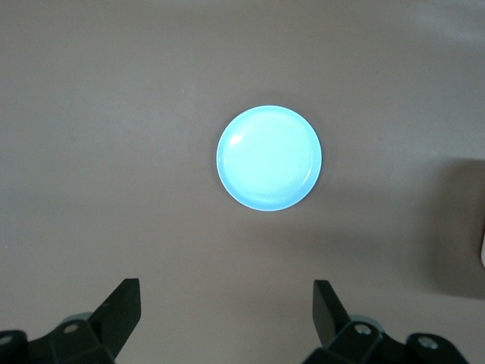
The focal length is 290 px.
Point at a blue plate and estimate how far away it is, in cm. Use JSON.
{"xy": [269, 158], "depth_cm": 53.0}
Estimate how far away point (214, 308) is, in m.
0.570
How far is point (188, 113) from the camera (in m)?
0.533
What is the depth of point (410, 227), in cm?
54.0
